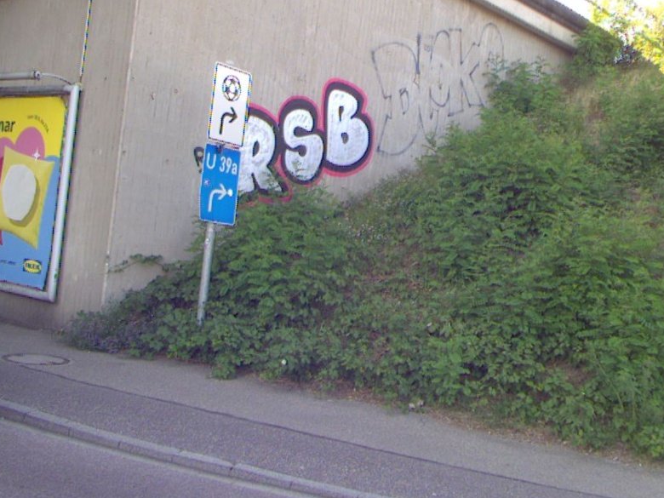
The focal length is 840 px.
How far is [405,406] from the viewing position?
842 centimetres

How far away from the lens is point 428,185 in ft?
41.1

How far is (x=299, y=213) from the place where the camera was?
40.0 feet

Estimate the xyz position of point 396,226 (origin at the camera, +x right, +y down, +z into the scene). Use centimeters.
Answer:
(92, -32, 1196)

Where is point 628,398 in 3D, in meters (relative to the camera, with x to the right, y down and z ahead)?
(2.74, 1.33, 7.71)

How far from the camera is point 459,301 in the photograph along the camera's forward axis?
937cm

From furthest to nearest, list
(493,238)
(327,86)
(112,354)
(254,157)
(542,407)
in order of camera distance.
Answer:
(327,86)
(254,157)
(493,238)
(112,354)
(542,407)

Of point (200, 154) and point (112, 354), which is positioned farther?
point (200, 154)

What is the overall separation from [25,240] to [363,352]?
16.7 ft

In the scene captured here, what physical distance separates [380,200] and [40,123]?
195 inches

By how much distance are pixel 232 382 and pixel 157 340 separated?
4.43ft

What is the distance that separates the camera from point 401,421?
25.7 feet

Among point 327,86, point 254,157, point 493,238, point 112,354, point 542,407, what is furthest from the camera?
point 327,86

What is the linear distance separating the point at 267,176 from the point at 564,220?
446 centimetres

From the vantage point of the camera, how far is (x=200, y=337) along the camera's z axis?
9659mm

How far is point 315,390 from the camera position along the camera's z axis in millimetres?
8815

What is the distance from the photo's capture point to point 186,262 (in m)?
10.8

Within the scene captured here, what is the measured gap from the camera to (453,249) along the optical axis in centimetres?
1046

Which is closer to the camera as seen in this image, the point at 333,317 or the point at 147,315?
the point at 333,317

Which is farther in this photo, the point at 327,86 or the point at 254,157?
the point at 327,86

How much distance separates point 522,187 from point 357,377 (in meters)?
3.75

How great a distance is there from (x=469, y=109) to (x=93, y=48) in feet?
23.6

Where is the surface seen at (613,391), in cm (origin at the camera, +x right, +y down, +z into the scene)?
(276, 134, 822)
